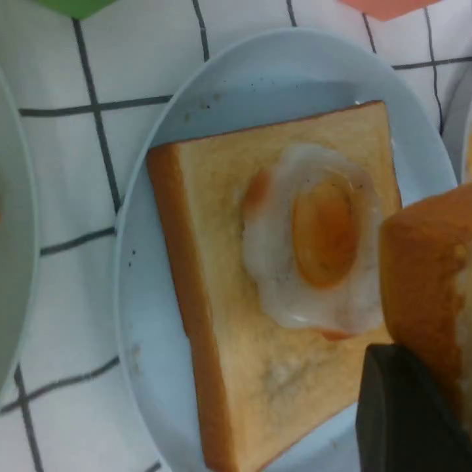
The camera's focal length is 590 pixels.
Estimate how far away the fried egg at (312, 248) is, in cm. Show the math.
Actual size ≈ 7.1 cm
Opposite edges: (312, 143), (312, 328)
Size in the image = 328 - 143 = 185 px
Distance = focal length * actual size / size in the image = 590 * 7.1 / 185 = 22.6 cm
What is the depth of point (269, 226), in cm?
21.3
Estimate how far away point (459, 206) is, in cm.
10.7
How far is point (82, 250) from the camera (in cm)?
19.1
